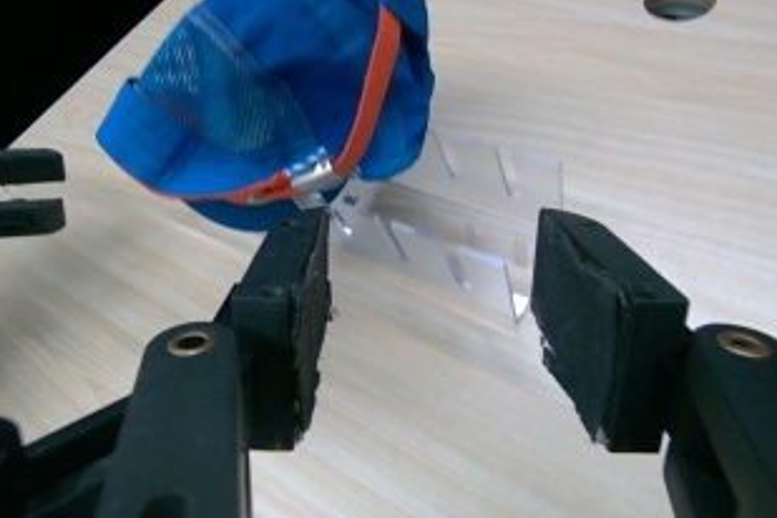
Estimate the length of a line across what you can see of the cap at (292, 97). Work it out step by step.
True size ≈ 11.3 cm
Opposite edges: (201, 3), (376, 183)
Apparent size = √((376 - 201)² + (183 - 3)²) = 251 px
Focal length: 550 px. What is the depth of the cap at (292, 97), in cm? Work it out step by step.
Depth = focal length × true size / apparent size = 550 × 11.3 / 251 = 24.8 cm
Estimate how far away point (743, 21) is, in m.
0.381
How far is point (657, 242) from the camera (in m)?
0.308
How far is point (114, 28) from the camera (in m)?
1.250
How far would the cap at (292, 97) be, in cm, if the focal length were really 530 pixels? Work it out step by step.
Depth = focal length × true size / apparent size = 530 × 11.3 / 251 = 23.9 cm
